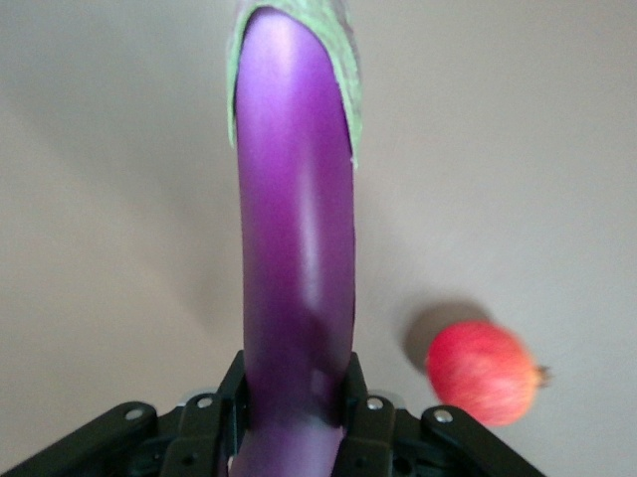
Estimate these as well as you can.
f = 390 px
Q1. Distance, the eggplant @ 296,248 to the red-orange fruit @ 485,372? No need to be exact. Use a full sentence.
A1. In the real scene, the eggplant @ 296,248 and the red-orange fruit @ 485,372 are separated by 8 inches, point to point.

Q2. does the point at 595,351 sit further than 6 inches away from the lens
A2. Yes.

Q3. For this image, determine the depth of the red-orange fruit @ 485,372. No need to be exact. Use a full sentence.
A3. The distance from the camera to the red-orange fruit @ 485,372 comes out to 10 inches.

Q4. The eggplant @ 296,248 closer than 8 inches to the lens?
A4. Yes.

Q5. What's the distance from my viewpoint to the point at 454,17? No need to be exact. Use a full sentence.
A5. The camera depth at the point at 454,17 is 11 inches.

